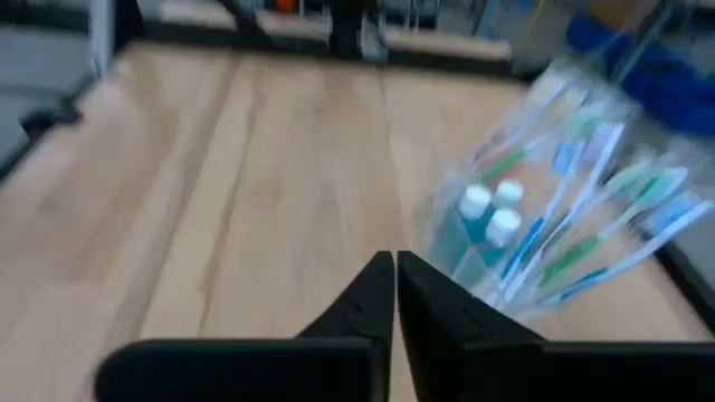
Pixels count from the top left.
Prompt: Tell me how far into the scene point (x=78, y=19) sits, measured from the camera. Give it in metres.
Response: The camera is 0.589 metres from point (x=78, y=19).

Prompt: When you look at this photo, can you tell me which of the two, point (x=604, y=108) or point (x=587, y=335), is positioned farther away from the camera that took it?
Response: Point (x=587, y=335) is further.

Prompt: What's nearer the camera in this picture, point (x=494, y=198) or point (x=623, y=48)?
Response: Point (x=494, y=198) is closest.

